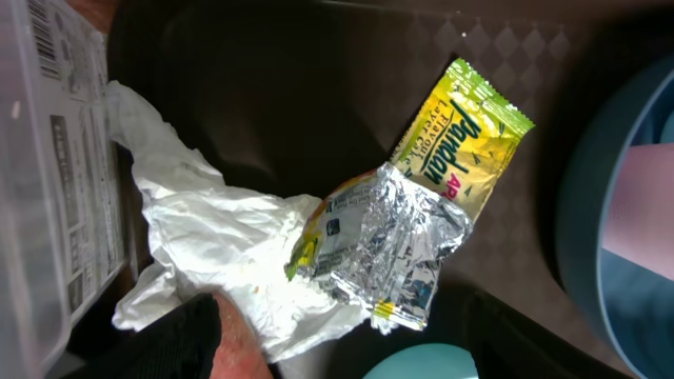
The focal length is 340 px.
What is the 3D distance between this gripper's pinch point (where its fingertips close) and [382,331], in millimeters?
74

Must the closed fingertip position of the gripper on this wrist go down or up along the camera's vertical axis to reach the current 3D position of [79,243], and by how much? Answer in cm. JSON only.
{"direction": "up", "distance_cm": 1.8}

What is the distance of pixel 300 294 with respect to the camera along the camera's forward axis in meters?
0.16

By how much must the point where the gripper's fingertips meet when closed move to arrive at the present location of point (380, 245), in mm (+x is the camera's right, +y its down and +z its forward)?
(19, -9, 58)

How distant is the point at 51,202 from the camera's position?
83 mm

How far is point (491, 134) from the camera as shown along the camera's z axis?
7.22 inches

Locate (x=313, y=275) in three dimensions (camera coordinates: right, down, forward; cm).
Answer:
(-0.9, 2.9, 11.7)

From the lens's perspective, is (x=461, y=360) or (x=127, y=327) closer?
(x=127, y=327)

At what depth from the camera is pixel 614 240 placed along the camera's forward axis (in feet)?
0.56

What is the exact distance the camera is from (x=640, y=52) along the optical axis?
0.21 meters

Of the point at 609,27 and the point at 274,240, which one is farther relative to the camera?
the point at 609,27

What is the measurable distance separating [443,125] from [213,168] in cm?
11.6

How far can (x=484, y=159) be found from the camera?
0.18 metres

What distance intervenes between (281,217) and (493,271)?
13.2 cm

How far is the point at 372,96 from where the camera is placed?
0.17 meters

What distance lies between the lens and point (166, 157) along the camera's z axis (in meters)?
0.13

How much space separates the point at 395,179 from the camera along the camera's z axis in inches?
6.39

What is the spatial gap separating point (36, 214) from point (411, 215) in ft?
0.44

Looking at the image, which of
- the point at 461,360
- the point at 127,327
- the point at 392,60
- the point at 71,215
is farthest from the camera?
the point at 461,360

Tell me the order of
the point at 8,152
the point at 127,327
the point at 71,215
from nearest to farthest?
the point at 8,152 < the point at 71,215 < the point at 127,327

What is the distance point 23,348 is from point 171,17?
0.422ft

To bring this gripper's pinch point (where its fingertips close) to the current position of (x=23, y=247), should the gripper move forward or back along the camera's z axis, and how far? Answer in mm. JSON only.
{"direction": "back", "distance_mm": 23}

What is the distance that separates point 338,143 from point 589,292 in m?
0.14

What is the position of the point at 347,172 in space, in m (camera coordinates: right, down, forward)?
(0.004, -0.009, 0.172)

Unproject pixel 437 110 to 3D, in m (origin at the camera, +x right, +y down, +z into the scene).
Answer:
(0.051, -0.042, 0.178)

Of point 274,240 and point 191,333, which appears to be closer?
point 191,333

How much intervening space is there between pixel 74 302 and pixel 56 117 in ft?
0.17
